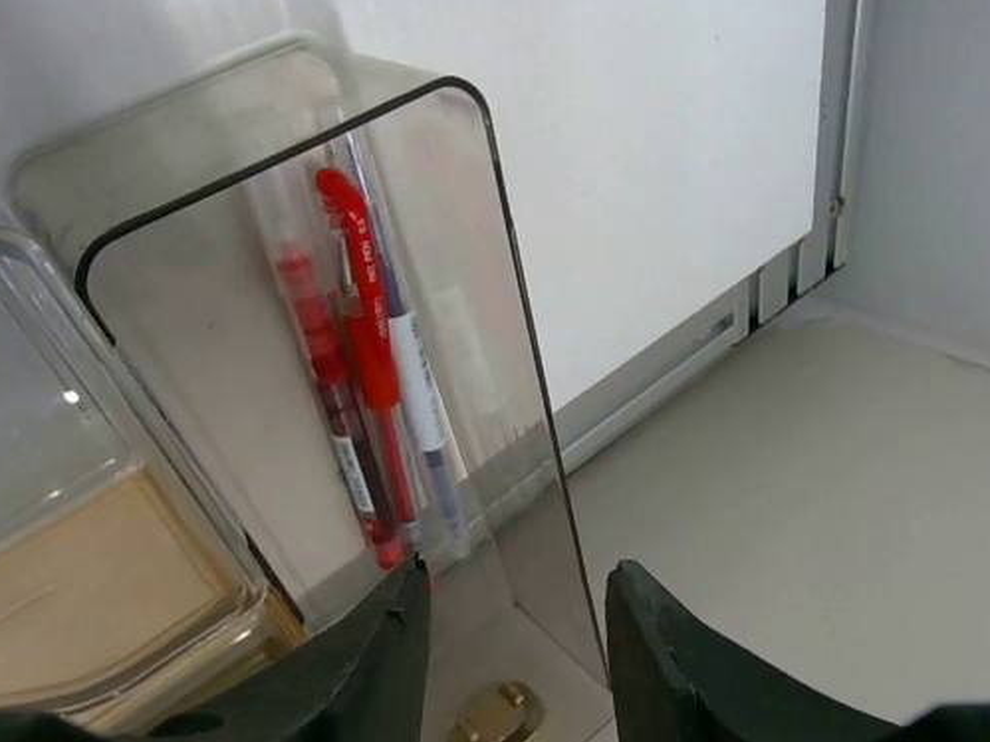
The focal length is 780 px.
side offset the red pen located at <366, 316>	Left by 4.0 centimetres.
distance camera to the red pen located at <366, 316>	20.3 centimetres.
